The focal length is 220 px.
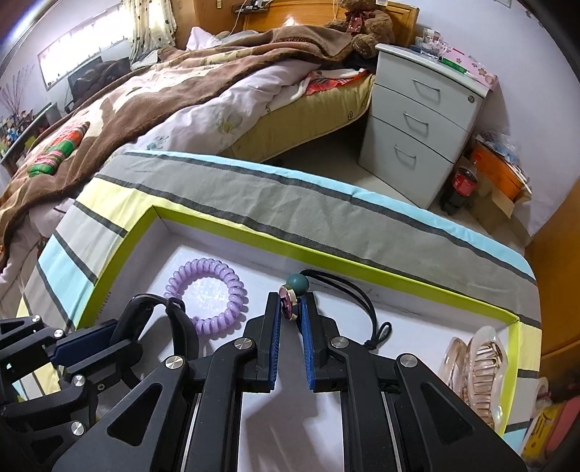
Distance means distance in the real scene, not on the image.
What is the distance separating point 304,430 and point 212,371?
0.077m

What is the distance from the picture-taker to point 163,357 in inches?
4.41

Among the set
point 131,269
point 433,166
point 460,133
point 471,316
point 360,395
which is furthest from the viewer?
point 433,166

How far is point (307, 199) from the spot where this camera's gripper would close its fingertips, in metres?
0.089

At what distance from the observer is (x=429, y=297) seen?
0.356 feet

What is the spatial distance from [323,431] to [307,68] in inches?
33.31

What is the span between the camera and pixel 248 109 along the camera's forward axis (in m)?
0.450

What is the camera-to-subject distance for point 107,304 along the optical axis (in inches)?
4.43

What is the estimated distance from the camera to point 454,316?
0.360ft

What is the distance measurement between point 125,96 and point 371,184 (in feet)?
3.629

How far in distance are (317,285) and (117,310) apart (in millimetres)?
145

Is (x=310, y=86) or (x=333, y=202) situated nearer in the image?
(x=333, y=202)

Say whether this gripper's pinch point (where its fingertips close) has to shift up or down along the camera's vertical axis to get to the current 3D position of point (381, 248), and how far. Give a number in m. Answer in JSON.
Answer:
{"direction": "up", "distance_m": 0.033}

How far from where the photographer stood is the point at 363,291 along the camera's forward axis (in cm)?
12.6

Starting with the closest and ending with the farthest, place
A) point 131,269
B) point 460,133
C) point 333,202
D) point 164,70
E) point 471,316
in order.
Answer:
point 471,316, point 131,269, point 333,202, point 460,133, point 164,70

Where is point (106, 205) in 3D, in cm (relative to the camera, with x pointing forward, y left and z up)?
(18.8, 20.7, 4.3)

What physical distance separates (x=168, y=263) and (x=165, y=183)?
9.7 cm

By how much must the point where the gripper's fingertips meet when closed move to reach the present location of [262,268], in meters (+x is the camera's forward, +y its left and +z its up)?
(0.014, 0.018, 0.020)

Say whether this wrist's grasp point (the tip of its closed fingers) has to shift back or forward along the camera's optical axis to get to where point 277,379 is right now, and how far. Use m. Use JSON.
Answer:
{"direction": "back", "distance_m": 0.021}

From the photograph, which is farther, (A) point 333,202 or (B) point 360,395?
(A) point 333,202

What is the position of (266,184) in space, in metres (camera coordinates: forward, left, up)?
(0.188, 0.019, 0.051)

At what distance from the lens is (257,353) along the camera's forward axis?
2.96 inches

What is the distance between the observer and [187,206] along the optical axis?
178 millimetres

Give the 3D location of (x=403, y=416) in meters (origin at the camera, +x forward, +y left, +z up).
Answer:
(0.047, -0.036, -0.054)

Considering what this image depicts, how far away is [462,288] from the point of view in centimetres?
13.4

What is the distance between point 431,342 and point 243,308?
12.6 cm
